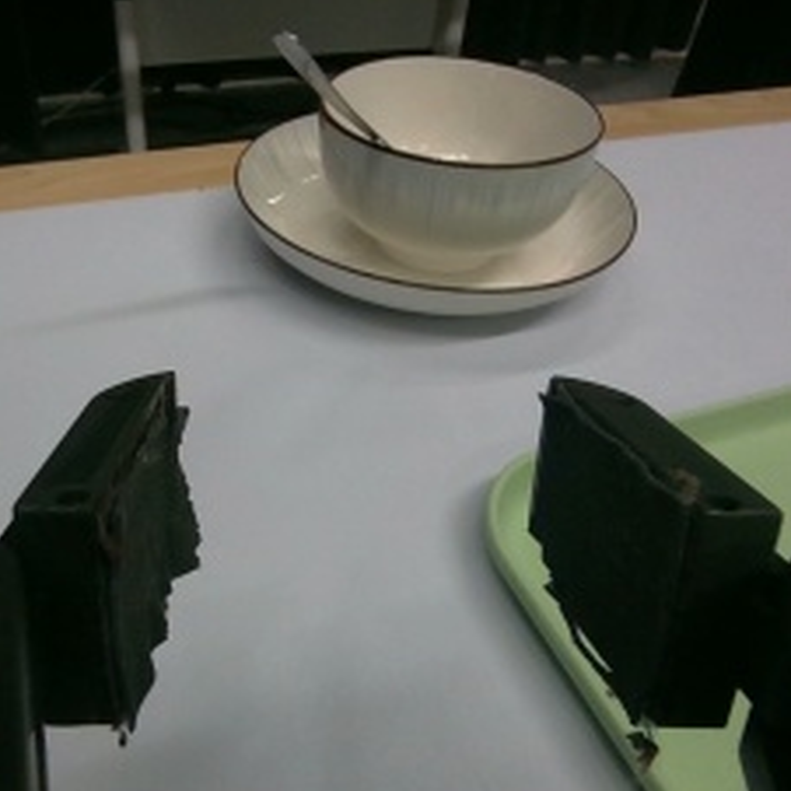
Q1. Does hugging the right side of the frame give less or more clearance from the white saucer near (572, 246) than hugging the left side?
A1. less

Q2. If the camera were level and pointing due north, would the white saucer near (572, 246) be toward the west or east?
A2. east

